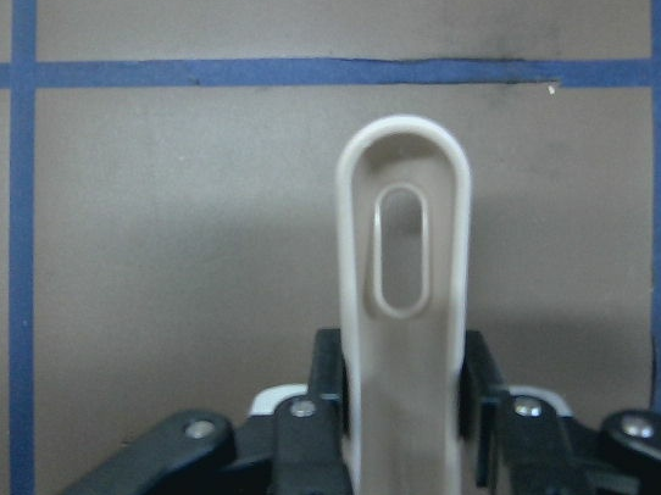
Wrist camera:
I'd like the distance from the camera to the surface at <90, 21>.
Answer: around 220 millimetres
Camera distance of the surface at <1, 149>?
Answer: around 226 millimetres
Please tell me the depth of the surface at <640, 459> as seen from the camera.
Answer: around 97 millimetres
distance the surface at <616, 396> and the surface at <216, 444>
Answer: around 160 millimetres
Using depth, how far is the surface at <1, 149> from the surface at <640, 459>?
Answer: around 234 millimetres
